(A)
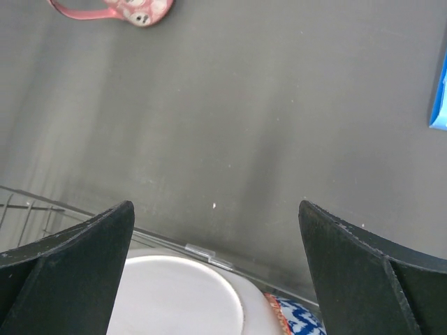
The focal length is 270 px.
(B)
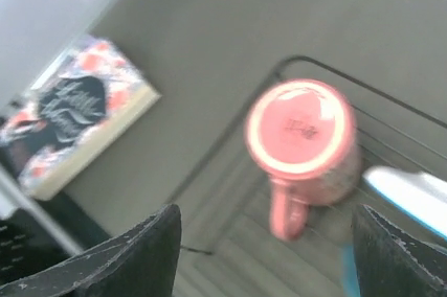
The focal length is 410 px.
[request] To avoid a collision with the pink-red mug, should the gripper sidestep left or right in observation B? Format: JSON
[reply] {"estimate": "left"}
